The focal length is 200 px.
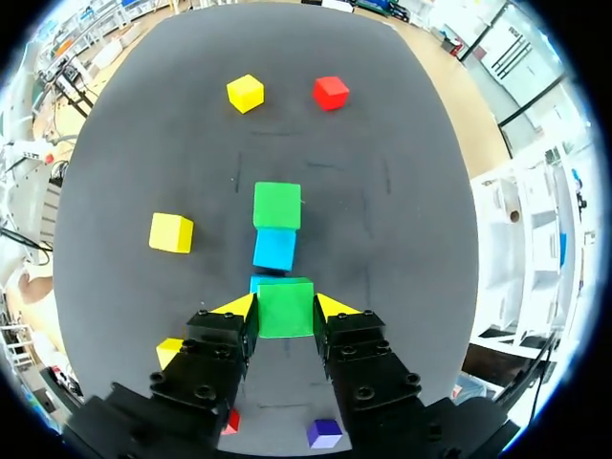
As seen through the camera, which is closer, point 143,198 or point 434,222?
point 143,198

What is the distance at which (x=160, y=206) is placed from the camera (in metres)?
0.18

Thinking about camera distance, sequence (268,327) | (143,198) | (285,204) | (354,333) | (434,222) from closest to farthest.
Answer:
(354,333) → (268,327) → (285,204) → (143,198) → (434,222)

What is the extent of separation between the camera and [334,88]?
0.629ft

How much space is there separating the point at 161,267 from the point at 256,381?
5.94 inches

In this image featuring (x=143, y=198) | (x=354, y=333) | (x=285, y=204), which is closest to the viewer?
(x=354, y=333)

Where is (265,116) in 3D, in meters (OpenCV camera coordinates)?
(-0.032, -0.122, 0.207)

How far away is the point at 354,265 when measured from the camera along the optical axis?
0.19m

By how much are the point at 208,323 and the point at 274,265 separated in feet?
0.29

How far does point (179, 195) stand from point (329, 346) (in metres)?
0.19

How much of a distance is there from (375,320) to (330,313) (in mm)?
19

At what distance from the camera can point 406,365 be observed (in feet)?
0.56

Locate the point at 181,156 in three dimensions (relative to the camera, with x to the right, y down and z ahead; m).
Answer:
(-0.123, -0.073, 0.189)

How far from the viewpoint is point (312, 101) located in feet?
0.71

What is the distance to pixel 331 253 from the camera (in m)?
0.19

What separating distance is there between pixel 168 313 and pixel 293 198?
167 millimetres

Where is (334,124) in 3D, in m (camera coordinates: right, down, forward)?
(0.048, -0.115, 0.213)

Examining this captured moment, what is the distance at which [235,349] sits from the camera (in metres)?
0.06

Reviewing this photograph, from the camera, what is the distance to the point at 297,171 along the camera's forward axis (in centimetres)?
19.8

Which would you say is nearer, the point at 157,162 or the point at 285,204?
the point at 285,204

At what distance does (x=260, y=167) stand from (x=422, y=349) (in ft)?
0.94

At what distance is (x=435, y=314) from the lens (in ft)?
0.61

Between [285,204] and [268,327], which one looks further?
[285,204]
